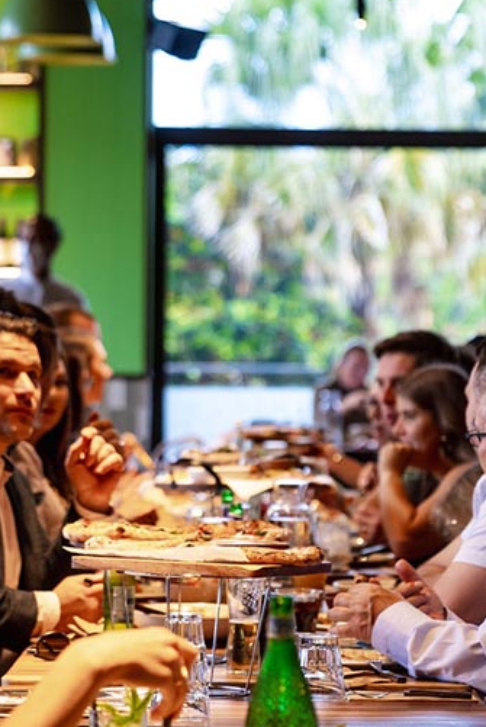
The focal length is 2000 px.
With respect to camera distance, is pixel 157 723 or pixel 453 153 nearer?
pixel 157 723

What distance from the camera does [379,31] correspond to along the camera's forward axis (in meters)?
12.0

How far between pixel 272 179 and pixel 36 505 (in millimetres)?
6842

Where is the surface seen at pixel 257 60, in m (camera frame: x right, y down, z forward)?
(0.09, -1.82, 11.92)

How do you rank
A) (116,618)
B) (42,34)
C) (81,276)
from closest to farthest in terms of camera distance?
(116,618) → (42,34) → (81,276)

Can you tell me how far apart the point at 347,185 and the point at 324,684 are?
8.69 metres

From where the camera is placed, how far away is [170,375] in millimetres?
12117

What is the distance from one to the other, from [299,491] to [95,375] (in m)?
1.89

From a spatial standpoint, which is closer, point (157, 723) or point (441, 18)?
point (157, 723)

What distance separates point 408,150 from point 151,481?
16.1 feet

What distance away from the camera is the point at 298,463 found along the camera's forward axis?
816 cm

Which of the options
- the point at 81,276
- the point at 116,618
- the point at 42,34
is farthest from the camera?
the point at 81,276

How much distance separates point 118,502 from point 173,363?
5715 mm

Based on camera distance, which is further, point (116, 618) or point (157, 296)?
point (157, 296)

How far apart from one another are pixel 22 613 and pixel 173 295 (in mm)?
7989

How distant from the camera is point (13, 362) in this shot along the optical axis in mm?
4710

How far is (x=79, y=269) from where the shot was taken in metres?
11.5

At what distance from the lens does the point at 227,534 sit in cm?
448

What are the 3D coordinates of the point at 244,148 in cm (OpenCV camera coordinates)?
(1, -129, 1198)

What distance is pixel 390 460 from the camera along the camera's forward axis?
5.99 m

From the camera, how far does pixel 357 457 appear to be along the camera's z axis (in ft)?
31.2

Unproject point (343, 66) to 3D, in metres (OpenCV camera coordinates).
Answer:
(0.60, -1.79, 11.97)

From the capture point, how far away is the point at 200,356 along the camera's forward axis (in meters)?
12.1
